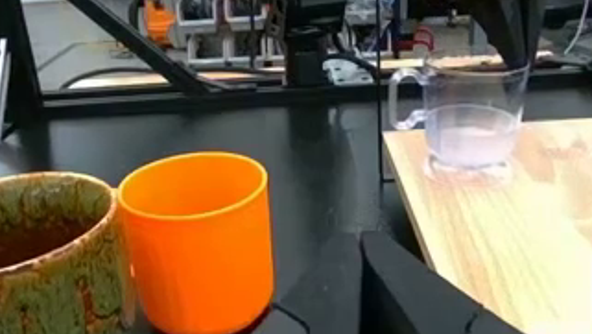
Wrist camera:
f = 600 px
how much behind the spot at pixel (366, 264) is the spot at pixel (150, 74)
[1] 76.0 cm
[2] 36.8 cm
[3] 157.2 cm
[4] 325.0 cm
Answer: [1] 76.0 cm
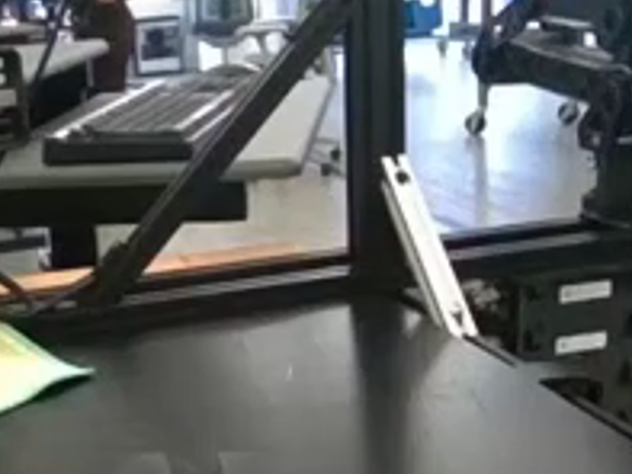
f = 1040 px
how much behind the spot at pixel (312, 395) is the spot at pixel (357, 273)
[1] 16.2 cm
[2] 10.1 cm
Answer: [1] 16.2 cm
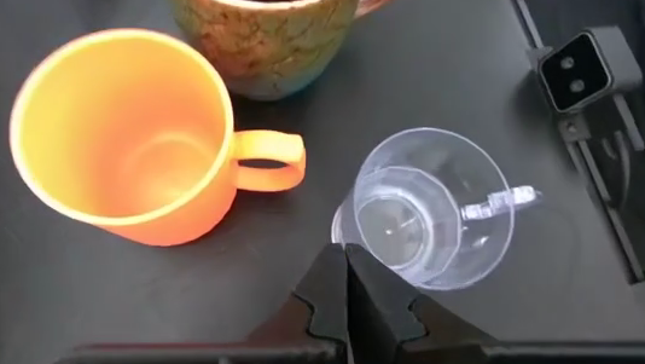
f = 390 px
how much behind the spot at pixel (420, 221) is the spot at pixel (510, 47)
[1] 3.5 cm
[2] 15.3 cm
[3] 32.1 cm
[4] 7.3 cm
Answer: [4] 7.3 cm
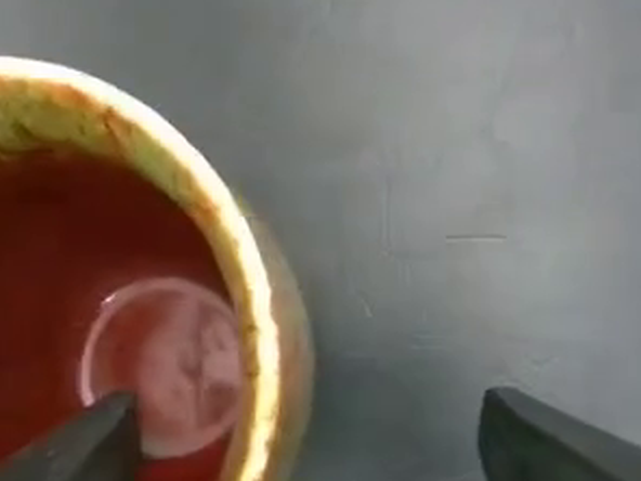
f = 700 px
how much behind the spot at pixel (295, 356) is the spot at pixel (551, 79)
[1] 39.8 cm
[2] 80.7 cm
[3] 19.7 cm
[4] 9.7 cm
Answer: [4] 9.7 cm
